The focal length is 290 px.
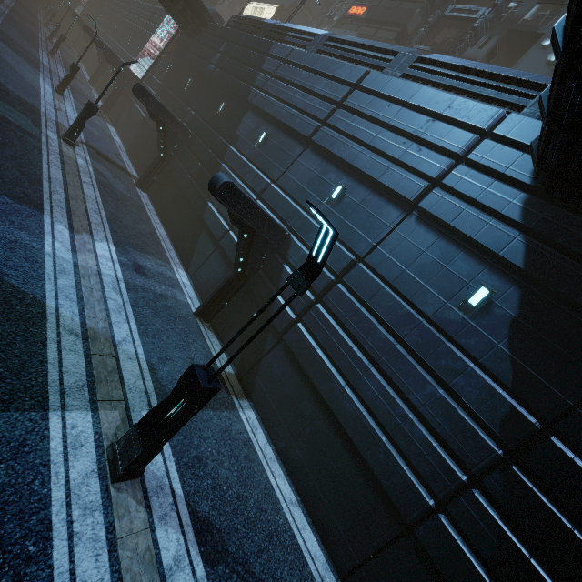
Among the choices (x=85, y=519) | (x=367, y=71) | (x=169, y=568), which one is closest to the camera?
(x=85, y=519)

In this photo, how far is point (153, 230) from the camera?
15.2 metres

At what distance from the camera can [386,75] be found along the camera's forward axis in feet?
37.4

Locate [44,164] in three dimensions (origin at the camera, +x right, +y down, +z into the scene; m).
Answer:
(-10.04, -5.16, 11.84)

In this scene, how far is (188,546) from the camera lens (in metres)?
5.16

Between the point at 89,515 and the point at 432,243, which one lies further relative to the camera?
the point at 432,243

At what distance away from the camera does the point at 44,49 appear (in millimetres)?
30828

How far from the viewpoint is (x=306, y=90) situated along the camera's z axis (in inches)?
543

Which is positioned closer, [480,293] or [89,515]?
[89,515]

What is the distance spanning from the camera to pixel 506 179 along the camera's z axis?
790 cm

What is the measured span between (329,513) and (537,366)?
6230 millimetres

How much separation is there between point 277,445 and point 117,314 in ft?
20.3

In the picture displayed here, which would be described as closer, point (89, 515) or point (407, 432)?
point (89, 515)

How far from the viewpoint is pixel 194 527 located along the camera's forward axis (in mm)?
5477

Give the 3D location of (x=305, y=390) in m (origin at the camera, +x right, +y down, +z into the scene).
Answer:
(0.44, 3.12, 9.11)

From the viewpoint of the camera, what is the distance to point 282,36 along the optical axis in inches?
679

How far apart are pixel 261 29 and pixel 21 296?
21530 millimetres

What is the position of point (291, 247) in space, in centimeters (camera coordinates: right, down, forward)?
(2, -163, 1101)

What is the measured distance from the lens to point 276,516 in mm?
7109

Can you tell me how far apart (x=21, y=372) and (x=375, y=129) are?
40.0 feet

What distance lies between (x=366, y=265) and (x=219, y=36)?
2239 centimetres

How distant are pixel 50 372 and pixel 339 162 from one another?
10970 mm

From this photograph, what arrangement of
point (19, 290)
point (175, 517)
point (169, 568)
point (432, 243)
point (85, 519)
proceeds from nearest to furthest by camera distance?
point (85, 519) → point (169, 568) → point (175, 517) → point (19, 290) → point (432, 243)
